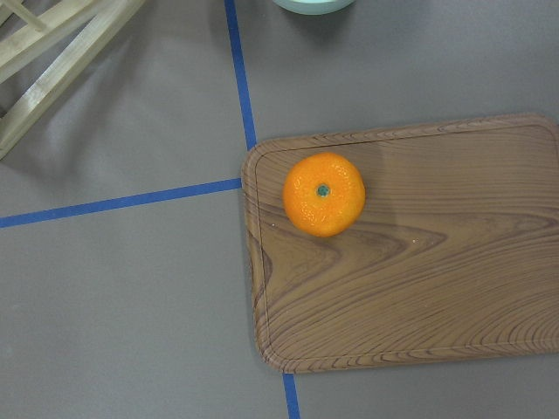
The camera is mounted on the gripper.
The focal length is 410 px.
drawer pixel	Drawer not visible
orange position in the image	324,194
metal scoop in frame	Nope
